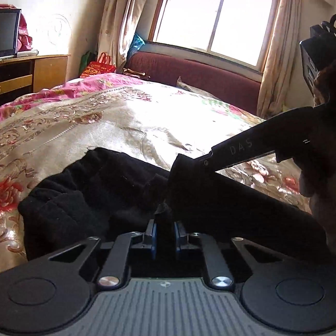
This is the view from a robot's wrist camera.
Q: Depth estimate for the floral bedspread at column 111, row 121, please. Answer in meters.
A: Approx. 0.43 m.
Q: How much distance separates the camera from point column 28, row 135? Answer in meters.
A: Approx. 0.32 m.
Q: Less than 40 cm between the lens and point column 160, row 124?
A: Nope.
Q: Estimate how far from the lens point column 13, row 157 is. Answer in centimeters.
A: Approx. 26 cm.
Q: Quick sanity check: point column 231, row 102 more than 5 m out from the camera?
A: Nope.
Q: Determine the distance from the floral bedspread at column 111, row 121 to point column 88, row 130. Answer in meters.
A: Approx. 0.07 m.
